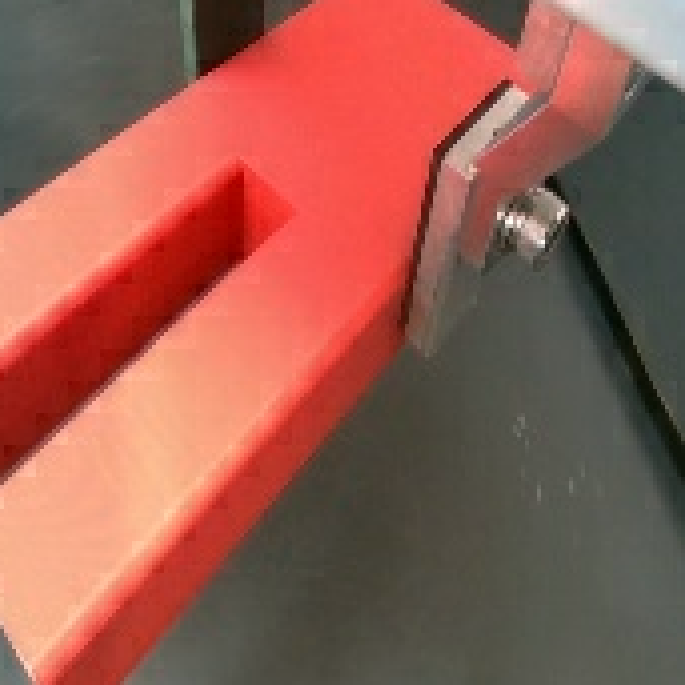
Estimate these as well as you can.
<question>Is pixel 110,618 nearer to the camera than pixel 474,502, or the other way round?</question>
<answer>pixel 110,618</answer>
<question>Depth ordering question: pixel 78,422 in front of pixel 210,58 relative to the camera? Return a boolean.</question>
<answer>True</answer>
<question>How long would a straight line from pixel 110,618 to pixel 210,58 be, in cm?</question>
<answer>10.9</answer>
<question>Work out whether pixel 578,246 or pixel 442,130 is the more distant one.</question>
<answer>pixel 578,246</answer>
